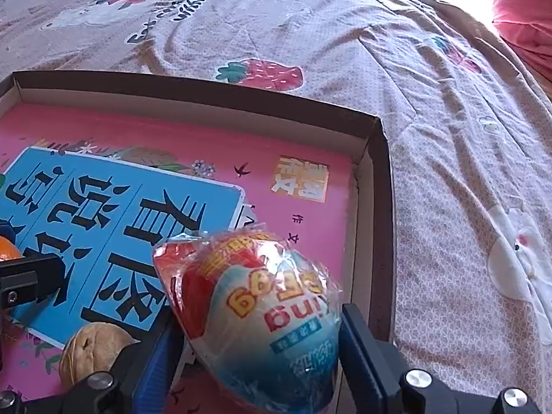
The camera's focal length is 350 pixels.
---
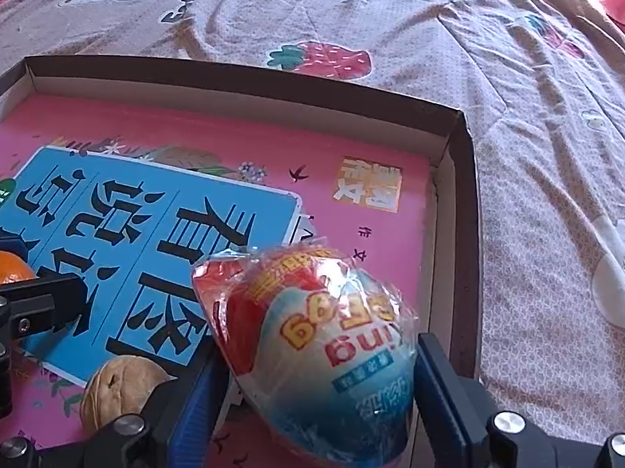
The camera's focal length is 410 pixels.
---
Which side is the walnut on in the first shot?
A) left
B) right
A) left
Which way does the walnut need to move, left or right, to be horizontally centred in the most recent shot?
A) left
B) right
B) right
